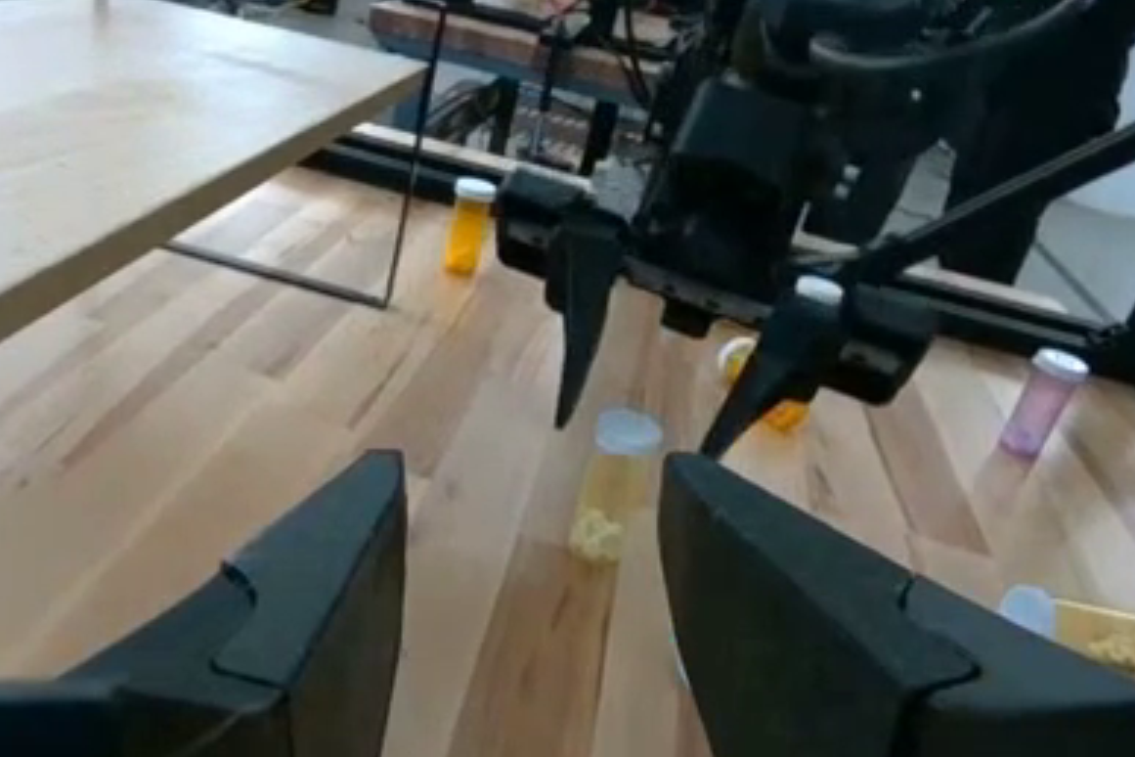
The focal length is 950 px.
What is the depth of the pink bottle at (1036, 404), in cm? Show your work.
Real size ≈ 6.2 cm
Edge pixels: (1010, 449), (1066, 357)
Size in the image = sqrt((1066 - 1010)^2 + (449 - 357)^2) = 108 px
Depth = focal length * real size / size in the image = 950 * 6.2 / 108 = 54.5 cm
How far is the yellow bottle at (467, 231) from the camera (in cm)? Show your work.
Real size ≈ 6.4 cm
Edge pixels: (460, 274), (477, 179)
Size in the image = sqrt((477 - 460)^2 + (274 - 179)^2) = 97 px
Depth = focal length * real size / size in the image = 950 * 6.4 / 97 = 62.7 cm
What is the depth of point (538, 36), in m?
1.734
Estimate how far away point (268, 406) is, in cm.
44.5
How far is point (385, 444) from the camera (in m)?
0.436
